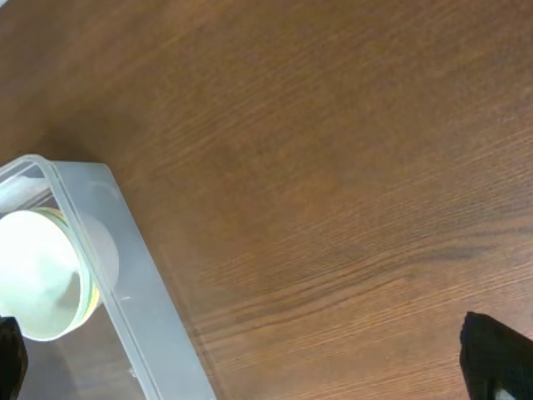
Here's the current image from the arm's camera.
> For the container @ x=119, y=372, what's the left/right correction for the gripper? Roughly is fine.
The horizontal offset in the image from the tool tip to the container @ x=119, y=372 is 121 mm to the left.
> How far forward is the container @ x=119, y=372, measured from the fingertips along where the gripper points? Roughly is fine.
Looking down the gripper's axis, the fingertips are behind the container @ x=119, y=372 by 259 mm.
